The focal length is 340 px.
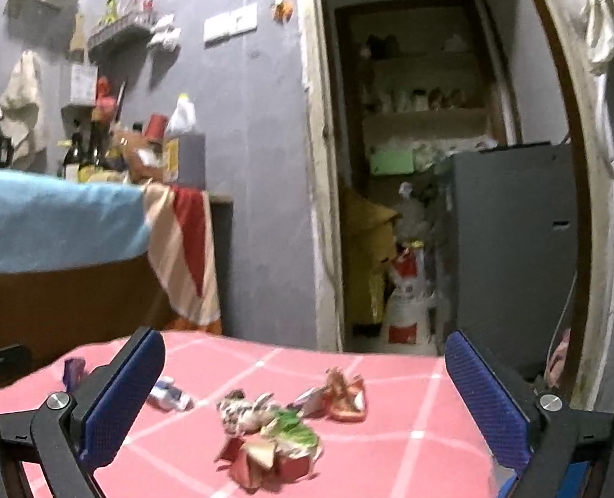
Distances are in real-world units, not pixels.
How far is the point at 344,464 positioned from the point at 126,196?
0.48 m

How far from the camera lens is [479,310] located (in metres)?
1.01

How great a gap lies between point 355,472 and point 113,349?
1.094ft

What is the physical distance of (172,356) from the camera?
1.273ft

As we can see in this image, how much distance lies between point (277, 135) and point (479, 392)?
0.78 metres

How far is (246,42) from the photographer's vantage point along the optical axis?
0.78 m

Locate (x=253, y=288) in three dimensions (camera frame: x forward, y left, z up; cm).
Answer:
(83.9, 13.3, -9.9)

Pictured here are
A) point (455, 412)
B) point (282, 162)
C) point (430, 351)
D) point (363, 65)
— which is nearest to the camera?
point (455, 412)

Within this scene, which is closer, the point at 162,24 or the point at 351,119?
the point at 162,24

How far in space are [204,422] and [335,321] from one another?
553mm

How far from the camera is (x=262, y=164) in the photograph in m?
0.80

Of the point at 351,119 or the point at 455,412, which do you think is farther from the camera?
the point at 351,119

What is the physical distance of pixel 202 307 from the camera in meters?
0.67

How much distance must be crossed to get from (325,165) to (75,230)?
0.55 meters

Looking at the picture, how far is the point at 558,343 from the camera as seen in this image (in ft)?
2.98

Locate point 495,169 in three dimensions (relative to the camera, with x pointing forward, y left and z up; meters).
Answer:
(0.948, -0.612, 0.249)

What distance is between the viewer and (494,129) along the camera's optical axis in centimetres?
166.0

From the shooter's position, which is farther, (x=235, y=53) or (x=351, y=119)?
(x=351, y=119)

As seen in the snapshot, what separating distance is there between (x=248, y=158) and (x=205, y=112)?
196 millimetres

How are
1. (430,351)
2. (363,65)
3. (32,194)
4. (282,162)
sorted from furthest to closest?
(363,65), (430,351), (282,162), (32,194)

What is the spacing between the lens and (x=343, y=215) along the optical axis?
2.895 ft

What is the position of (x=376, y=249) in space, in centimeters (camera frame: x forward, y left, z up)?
(165.9, -34.4, -0.3)

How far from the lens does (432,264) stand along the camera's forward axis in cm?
159.4
